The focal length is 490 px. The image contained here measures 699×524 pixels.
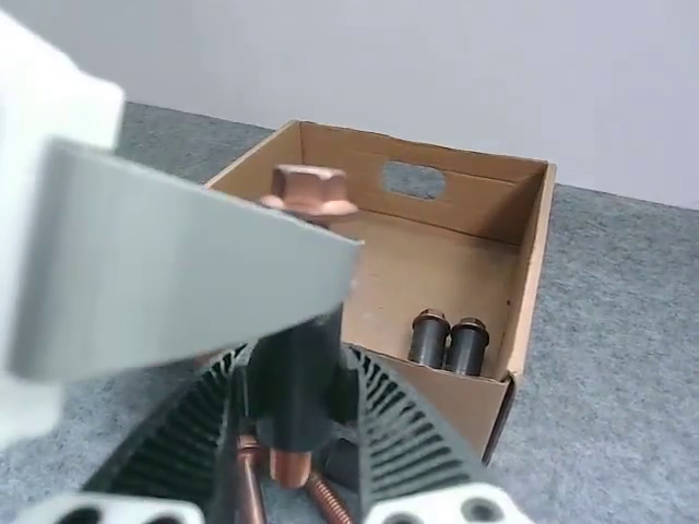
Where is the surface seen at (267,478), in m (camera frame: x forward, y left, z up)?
(0.218, 0.040, -0.096)

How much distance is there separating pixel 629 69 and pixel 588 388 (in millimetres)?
259

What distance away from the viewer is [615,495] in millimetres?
218

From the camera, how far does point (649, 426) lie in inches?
9.69

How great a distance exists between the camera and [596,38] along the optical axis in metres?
0.377

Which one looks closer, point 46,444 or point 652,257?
point 46,444

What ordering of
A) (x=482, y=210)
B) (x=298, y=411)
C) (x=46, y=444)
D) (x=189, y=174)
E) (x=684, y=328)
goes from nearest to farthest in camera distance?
(x=298, y=411) → (x=46, y=444) → (x=684, y=328) → (x=482, y=210) → (x=189, y=174)

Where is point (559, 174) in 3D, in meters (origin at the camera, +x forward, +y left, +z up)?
(0.444, -0.182, 0.079)

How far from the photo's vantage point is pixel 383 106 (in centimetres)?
46.5

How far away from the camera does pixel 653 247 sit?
1.216 feet

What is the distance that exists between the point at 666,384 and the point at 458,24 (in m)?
0.307

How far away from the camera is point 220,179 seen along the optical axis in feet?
0.965

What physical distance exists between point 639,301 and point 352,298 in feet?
0.612

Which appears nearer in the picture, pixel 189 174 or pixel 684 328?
pixel 684 328

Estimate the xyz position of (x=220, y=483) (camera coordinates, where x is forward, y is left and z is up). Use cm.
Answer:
(8.2, 2.3, -3.6)

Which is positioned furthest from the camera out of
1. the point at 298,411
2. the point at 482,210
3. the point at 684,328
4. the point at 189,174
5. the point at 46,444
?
the point at 189,174

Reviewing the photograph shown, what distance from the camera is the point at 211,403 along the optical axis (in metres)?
0.098

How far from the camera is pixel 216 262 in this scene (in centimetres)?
6.3

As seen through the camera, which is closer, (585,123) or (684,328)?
(684,328)

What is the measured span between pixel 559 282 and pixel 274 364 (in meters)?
0.274

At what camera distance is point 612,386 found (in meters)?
0.265

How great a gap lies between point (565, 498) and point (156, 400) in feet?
0.649

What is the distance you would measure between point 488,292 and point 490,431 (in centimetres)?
13.0
